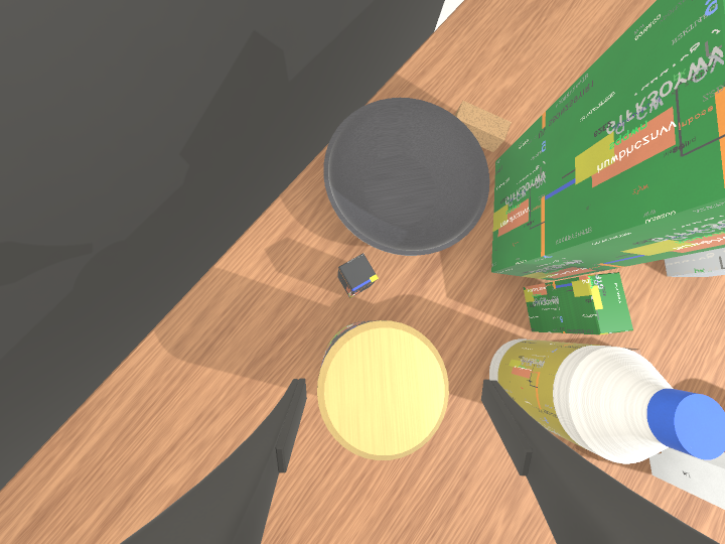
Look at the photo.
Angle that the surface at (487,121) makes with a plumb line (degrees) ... 90
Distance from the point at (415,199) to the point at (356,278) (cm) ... 11.7
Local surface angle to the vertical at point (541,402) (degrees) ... 0
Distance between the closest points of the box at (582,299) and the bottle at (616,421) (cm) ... 0.8
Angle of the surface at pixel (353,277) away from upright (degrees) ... 89
